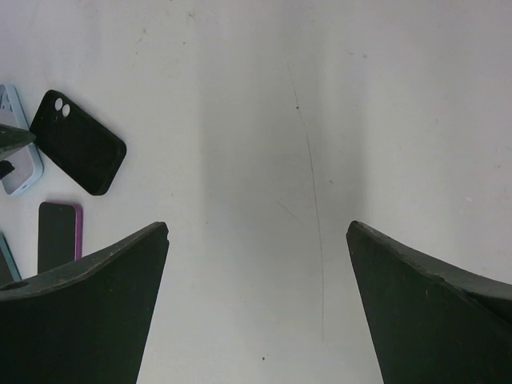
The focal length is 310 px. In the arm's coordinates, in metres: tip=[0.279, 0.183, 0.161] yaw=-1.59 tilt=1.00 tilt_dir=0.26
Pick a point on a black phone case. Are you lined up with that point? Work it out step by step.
Black phone case: pixel (77, 143)
Going straight down, the gripper lands at: (318, 214)
Error right in the picture ≈ -0.299 m
Error up in the picture ≈ 0.086 m
Picture right, in the arm's axes = (cos(yaw), sin(yaw)) = (cos(-1.59), sin(-1.59)) = (-0.019, -1.000)
Picture up, in the arm's axes = (-sin(yaw), cos(yaw)) = (1.000, -0.019)
Move = error right · picture right + error up · picture up = -0.299 · (-0.019, -1.000) + 0.086 · (1.000, -0.019) = (0.092, 0.297) m
New position = tip + move = (0.279, 0.183) + (0.092, 0.297) = (0.371, 0.480) m
Distance to move = √(0.092² + 0.297²) = 0.311 m
Lined up (within 0.02 m)? 0.311 ≥ 0.02, so no
